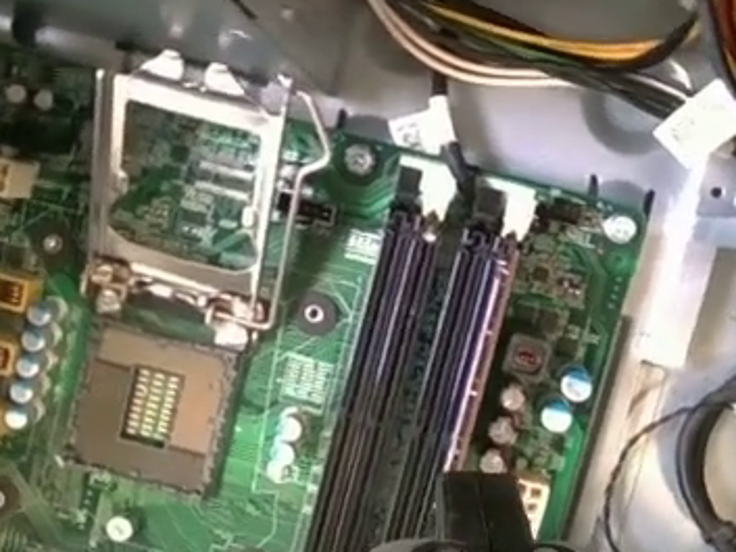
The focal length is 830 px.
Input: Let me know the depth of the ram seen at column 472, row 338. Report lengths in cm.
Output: 21.7
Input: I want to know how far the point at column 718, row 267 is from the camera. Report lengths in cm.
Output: 23.0
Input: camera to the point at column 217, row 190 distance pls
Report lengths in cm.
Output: 22.8
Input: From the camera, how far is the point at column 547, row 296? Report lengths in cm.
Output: 22.1
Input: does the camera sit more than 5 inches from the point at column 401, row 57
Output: yep
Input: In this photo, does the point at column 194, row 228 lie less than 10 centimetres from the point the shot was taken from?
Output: nope
